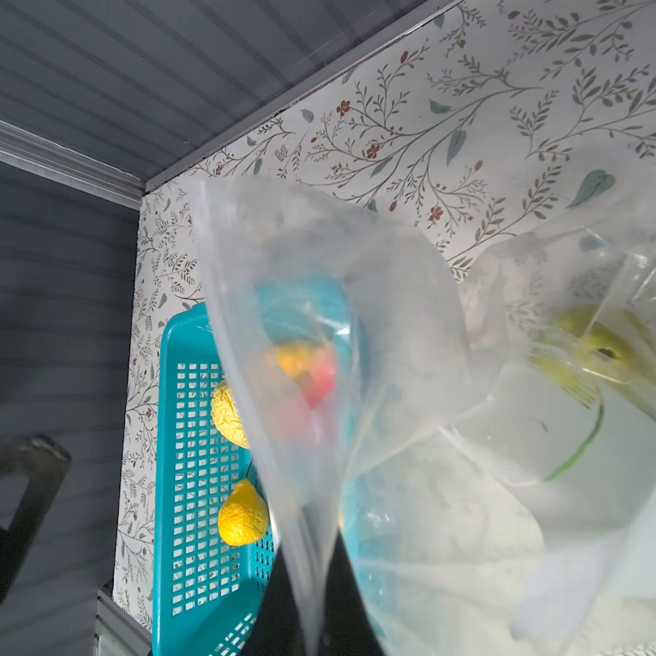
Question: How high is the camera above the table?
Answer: 32.9 cm

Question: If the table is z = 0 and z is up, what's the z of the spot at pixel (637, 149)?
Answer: 0.0 cm

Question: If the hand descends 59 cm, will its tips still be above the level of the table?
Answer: no

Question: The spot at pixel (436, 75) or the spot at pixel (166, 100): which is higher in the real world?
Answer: the spot at pixel (166, 100)

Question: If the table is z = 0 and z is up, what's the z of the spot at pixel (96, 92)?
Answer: 15.1 cm

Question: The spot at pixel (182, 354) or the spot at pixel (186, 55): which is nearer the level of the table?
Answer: the spot at pixel (182, 354)

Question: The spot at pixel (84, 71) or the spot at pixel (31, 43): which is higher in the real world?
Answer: the spot at pixel (31, 43)

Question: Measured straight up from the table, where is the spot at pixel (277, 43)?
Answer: 4.4 cm

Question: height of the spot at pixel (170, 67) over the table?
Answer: 10.7 cm

